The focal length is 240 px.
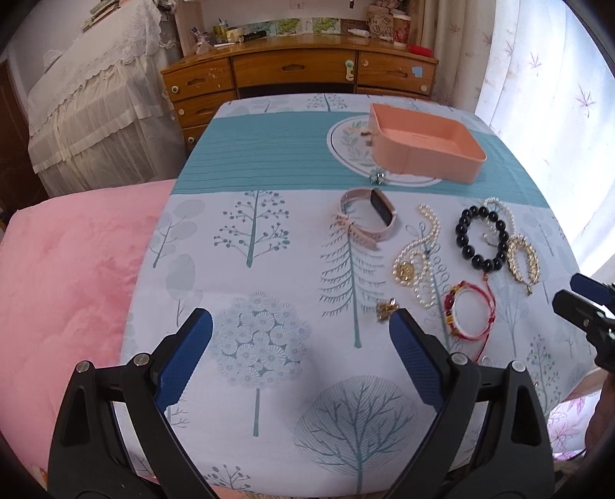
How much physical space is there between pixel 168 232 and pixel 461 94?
3.378 ft

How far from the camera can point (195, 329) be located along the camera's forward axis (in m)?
0.093

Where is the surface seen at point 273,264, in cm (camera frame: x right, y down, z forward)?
(-2.8, 2.3, 23.1)

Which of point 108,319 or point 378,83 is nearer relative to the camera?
point 108,319

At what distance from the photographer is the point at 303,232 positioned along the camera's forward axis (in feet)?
0.825

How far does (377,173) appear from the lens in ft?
0.928

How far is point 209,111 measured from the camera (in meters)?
0.915

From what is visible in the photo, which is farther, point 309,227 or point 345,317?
point 309,227

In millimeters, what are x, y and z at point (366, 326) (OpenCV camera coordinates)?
(56, 74, 191)

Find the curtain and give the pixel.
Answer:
[546,96]

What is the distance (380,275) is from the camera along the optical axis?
0.714 ft

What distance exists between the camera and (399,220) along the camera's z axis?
0.254 meters

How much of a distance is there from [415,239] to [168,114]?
1.227 meters

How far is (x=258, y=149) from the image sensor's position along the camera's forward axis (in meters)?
0.346

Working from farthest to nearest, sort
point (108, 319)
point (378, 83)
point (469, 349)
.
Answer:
point (378, 83) > point (108, 319) > point (469, 349)

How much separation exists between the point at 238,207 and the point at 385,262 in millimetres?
180

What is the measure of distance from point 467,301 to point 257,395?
8.55 inches

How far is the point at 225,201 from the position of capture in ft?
0.934
